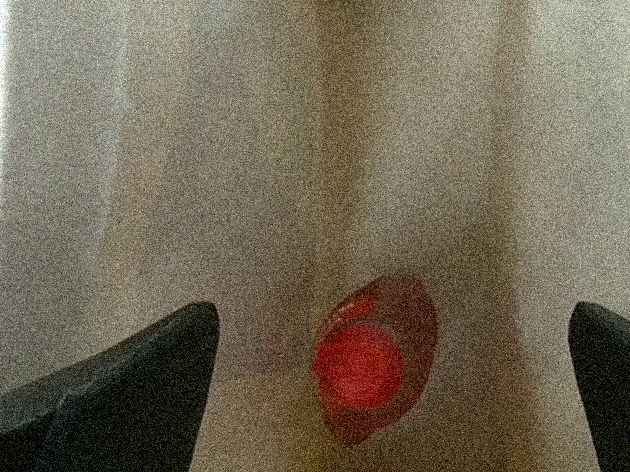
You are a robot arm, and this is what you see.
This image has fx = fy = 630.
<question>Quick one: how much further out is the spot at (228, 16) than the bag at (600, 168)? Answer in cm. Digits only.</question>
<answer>4</answer>
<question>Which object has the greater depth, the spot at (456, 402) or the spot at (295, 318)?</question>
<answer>spot at (456, 402)</answer>
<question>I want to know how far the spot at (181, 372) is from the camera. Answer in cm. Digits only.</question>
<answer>13</answer>
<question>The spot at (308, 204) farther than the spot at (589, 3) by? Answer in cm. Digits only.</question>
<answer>19</answer>
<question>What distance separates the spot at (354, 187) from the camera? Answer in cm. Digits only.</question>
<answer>42</answer>
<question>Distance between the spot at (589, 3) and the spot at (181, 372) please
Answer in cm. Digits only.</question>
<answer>16</answer>
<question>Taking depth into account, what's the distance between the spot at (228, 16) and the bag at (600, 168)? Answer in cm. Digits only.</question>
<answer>13</answer>
